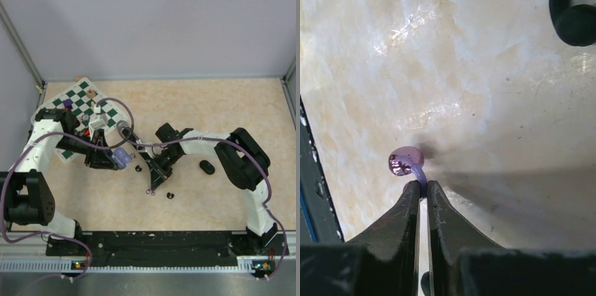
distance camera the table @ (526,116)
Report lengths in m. 0.113
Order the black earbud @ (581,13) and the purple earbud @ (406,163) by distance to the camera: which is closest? black earbud
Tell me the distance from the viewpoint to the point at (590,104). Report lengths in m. 0.097
